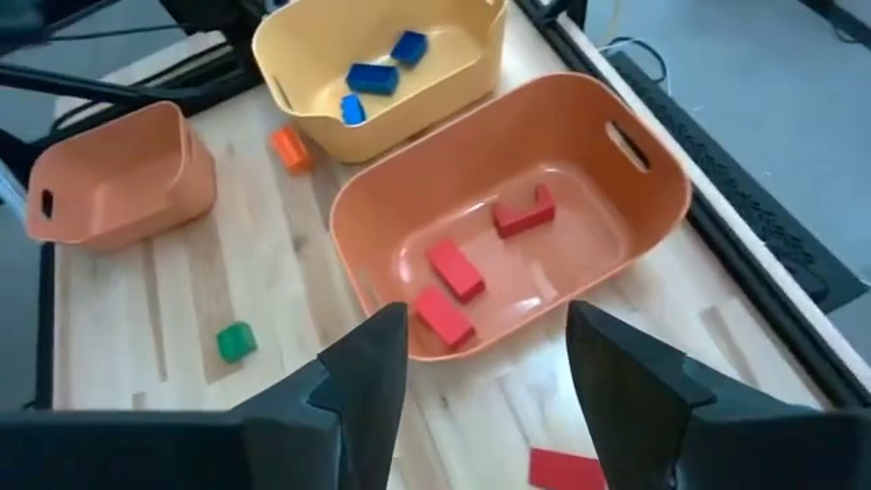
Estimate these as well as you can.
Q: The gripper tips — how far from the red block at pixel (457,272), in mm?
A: 327mm from the fingertips.
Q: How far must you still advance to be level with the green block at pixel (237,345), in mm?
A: 305mm.
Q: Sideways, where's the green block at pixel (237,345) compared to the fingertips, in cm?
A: Close to 22.7cm to the left.
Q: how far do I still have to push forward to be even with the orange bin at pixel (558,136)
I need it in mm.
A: Close to 377mm.
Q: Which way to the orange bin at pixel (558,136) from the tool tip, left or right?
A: I'm going with right.
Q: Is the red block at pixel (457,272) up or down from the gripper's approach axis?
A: Shift down.
